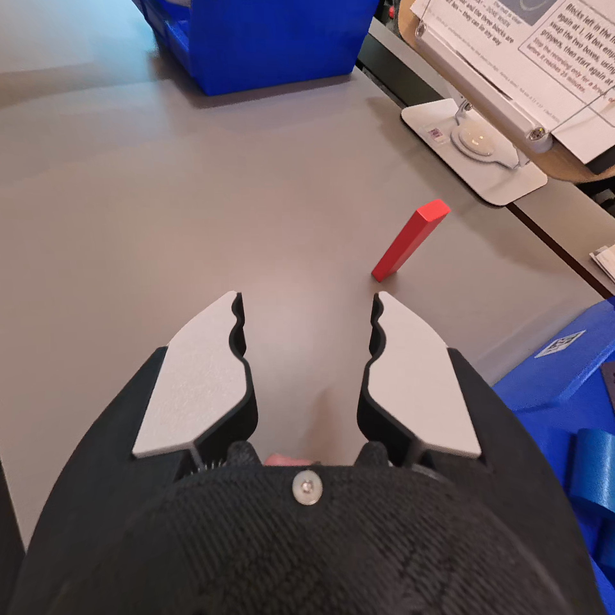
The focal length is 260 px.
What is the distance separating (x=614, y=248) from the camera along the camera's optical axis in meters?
0.375

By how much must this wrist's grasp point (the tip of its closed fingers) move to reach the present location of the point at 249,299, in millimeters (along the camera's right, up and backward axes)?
(-55, 1, -98)

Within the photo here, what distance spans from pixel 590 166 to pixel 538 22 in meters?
0.153

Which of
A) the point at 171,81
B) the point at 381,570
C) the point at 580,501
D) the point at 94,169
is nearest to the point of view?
the point at 381,570

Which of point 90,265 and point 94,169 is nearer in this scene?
point 90,265

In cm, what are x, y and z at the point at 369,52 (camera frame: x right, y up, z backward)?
(11.9, 48.8, -49.3)

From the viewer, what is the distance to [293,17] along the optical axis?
0.324 meters

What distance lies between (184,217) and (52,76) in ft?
0.875

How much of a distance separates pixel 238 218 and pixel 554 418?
0.372 metres

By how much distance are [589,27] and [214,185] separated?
0.386m

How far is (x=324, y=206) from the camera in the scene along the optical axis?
310 millimetres

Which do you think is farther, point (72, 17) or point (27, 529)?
point (72, 17)

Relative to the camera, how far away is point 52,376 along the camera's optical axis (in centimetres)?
18.8

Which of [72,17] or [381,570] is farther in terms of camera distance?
[72,17]

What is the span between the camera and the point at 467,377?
78 mm

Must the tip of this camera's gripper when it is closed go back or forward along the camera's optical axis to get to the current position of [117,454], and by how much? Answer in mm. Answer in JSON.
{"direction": "back", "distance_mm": 86}

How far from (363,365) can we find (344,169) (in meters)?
0.260

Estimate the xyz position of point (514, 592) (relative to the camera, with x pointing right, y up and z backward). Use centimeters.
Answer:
(3.1, -4.2, -3.8)

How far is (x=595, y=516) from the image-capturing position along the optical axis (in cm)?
21.5

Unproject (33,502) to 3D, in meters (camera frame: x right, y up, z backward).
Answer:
(-0.169, -0.120, -0.159)

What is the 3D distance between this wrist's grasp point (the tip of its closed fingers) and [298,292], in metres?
0.111

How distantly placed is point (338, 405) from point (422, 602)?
0.605ft

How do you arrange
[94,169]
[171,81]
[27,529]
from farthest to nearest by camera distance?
1. [171,81]
2. [94,169]
3. [27,529]

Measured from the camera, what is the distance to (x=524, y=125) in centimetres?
26.2

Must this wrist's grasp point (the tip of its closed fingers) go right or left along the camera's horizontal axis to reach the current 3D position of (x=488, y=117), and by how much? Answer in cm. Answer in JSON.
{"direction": "right", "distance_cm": 20.9}

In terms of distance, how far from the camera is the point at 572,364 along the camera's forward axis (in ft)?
0.563

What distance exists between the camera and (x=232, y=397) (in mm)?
72
